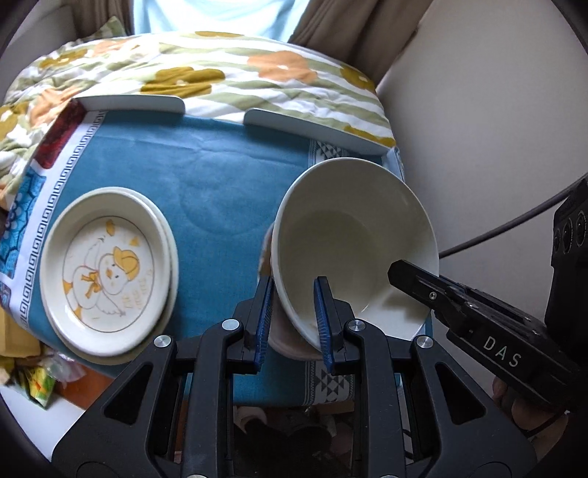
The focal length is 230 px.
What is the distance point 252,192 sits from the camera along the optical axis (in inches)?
12.08

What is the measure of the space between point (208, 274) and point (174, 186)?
13.3 cm

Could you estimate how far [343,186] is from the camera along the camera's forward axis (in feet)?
0.484

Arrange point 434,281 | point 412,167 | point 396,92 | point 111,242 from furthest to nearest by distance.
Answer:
point 396,92
point 412,167
point 111,242
point 434,281

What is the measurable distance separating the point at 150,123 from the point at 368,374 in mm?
431

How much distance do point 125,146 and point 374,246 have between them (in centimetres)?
38.1

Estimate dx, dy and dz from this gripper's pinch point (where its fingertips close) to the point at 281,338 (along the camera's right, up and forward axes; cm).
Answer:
(-0.9, -4.5, 1.5)

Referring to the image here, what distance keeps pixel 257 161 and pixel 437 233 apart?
64.1 centimetres

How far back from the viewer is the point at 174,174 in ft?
0.932

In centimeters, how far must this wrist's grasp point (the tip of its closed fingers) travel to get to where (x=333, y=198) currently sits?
6.5

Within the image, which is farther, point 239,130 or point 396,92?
point 396,92

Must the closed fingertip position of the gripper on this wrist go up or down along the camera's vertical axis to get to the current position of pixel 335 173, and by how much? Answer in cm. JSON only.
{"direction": "up", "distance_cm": 6.8}

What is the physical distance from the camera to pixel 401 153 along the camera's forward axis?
90.0cm

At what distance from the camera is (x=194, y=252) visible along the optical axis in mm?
253

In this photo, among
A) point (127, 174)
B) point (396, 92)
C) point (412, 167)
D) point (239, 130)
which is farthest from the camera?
point (396, 92)

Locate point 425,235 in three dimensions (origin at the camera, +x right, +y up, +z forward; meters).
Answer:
(0.094, -0.006, 0.143)

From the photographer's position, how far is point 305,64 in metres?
0.840

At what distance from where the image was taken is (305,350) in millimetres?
148

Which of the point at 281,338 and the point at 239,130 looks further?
the point at 239,130

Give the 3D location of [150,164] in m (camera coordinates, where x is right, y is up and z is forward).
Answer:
(-0.214, 0.092, 0.276)

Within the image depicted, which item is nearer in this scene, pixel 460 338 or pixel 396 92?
pixel 460 338

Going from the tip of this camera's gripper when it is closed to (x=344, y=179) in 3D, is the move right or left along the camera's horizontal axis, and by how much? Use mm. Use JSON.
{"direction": "right", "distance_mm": 33}

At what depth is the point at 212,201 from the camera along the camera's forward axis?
28.6 cm

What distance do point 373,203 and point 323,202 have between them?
3.7cm

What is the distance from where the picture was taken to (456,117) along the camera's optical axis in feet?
1.970

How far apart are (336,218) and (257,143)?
0.246 metres

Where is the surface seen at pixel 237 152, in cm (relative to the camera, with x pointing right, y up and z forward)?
(-8.9, 11.6, 33.2)
